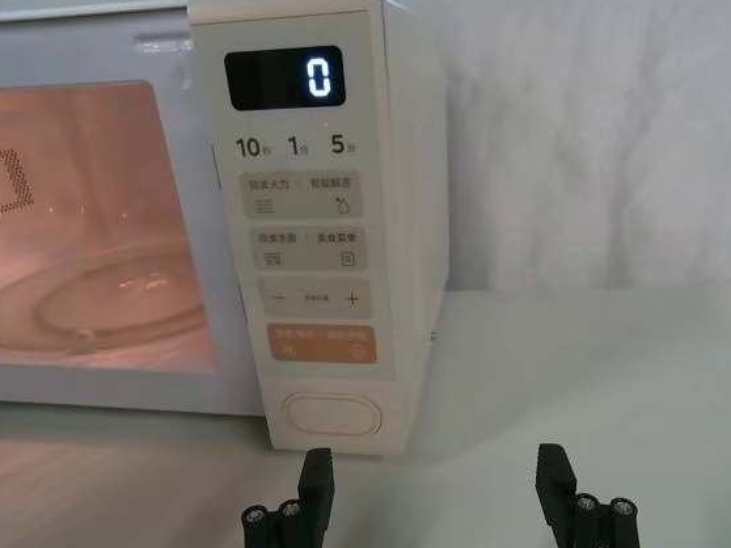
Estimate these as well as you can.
Figure out the length of the display at pixel (x=287, y=79). Measure in meters. Return JSON. Answer: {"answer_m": 0.052}
distance camera the button at pixel (x=330, y=417)
Measure in meters. Return JSON. Answer: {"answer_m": 0.289}
Longest side of the orange key at pixel (x=322, y=346) — how long in meters? Return JSON. Answer: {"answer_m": 0.057}
Along its longest axis, how long is the button at pixel (x=330, y=417) in meters? Return JSON. Answer: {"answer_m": 0.055}
